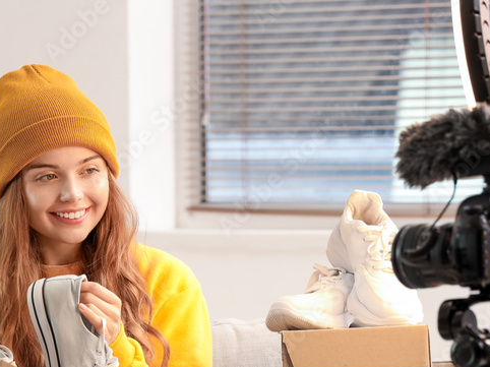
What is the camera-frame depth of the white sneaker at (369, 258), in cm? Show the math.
Opposite edges: (353, 190), (396, 325)
True size across the view ≈ 29.4 cm
Size in pixels = √((396 − 353)² + (325 − 190)²) = 142 px
Focal length ≈ 2260 px
Depth = focal length × true size / size in pixels = 2260 × 29.4 / 142 = 467.9 cm
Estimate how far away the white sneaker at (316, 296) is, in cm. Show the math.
Opposite edges: (265, 319), (352, 319)
True size across the view ≈ 18.1 cm
Size in pixels = 352 − 265 = 87 px
Depth = focal length × true size / size in pixels = 2260 × 18.1 / 87 = 470.2 cm
